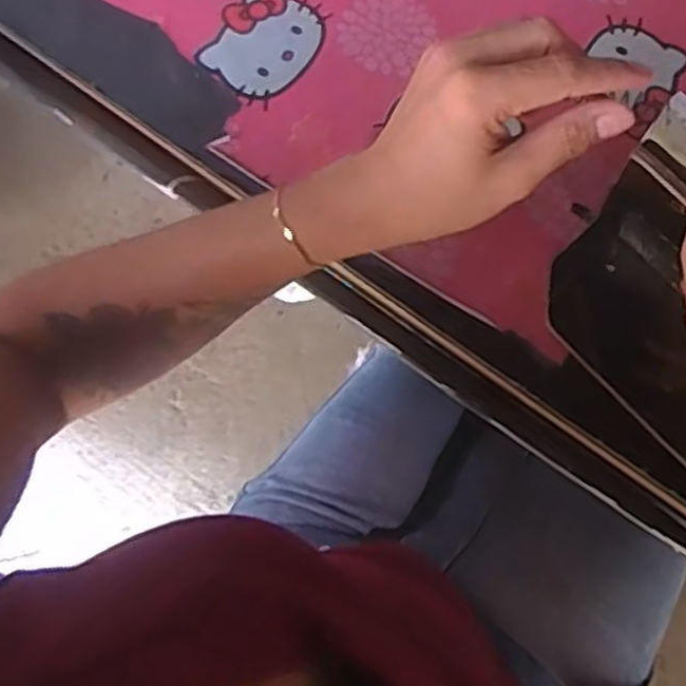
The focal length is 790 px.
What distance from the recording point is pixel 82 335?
42.9 cm

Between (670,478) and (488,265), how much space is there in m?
0.17

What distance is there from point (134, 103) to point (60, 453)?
1051 millimetres

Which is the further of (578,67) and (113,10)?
(113,10)

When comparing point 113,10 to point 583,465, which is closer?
point 583,465

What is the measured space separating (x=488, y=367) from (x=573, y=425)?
0.207ft

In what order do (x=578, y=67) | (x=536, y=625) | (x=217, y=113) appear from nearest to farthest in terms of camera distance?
(x=578, y=67), (x=217, y=113), (x=536, y=625)

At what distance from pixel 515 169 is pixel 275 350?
3.684 ft

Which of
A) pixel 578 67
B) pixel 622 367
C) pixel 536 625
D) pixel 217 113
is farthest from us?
pixel 536 625

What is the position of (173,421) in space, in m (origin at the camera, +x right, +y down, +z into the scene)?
(-0.279, 0.123, 1.491)

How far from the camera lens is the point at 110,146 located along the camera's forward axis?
572mm

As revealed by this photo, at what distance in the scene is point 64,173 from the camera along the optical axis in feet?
5.28

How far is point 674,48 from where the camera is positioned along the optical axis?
49.8 centimetres

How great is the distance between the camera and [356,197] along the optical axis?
0.37 meters

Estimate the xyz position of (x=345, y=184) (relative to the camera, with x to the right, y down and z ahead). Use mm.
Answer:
(2, -76, 372)

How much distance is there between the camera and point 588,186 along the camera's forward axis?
1.619 feet

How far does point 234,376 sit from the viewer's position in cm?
143.9

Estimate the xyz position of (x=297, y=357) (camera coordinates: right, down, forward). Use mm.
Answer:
(-72, 17, 1461)

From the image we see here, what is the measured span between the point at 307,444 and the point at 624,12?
44.3 cm

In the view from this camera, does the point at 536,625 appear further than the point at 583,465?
Yes

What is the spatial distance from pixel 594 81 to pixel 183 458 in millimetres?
1289

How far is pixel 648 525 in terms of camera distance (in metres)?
0.49

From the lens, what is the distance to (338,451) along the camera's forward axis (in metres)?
0.71
